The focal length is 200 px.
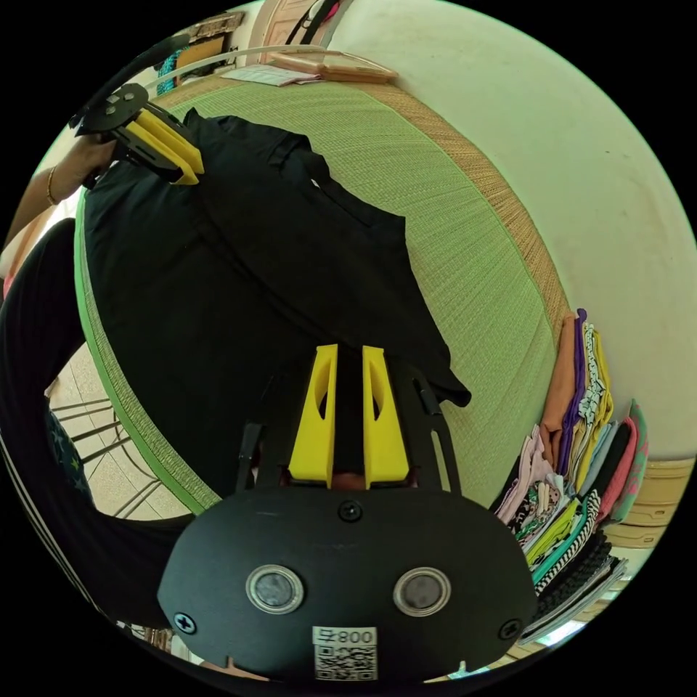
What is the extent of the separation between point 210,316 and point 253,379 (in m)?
0.10

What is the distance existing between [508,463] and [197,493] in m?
0.61

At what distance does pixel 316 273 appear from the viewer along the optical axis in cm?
24.5

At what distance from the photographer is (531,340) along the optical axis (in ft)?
1.36

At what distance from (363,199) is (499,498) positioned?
28.17 inches

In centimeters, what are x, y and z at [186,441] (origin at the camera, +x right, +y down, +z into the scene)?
(-20.5, 10.7, 18.9)

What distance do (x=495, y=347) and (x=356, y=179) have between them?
425mm

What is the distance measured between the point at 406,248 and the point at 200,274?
30.3cm

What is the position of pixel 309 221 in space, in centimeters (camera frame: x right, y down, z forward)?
(-6.0, -18.6, 24.7)

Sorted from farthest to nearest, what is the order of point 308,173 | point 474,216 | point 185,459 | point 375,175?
point 474,216 → point 375,175 → point 308,173 → point 185,459

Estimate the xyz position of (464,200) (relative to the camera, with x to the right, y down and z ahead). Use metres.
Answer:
(0.281, -0.384, 0.380)

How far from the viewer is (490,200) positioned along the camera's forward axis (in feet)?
1.38

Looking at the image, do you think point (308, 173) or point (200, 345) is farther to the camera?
point (308, 173)

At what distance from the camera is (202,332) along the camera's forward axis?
0.21 metres

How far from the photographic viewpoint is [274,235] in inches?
9.10

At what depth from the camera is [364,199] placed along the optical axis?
0.963ft

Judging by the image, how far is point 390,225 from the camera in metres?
0.29

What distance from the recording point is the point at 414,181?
0.34 m

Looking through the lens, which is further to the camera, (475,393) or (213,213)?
(475,393)

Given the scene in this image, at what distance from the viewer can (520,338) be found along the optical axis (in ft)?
1.29

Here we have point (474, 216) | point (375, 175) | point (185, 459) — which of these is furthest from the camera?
point (474, 216)

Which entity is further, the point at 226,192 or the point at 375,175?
the point at 375,175

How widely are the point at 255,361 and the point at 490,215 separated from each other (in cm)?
65.4
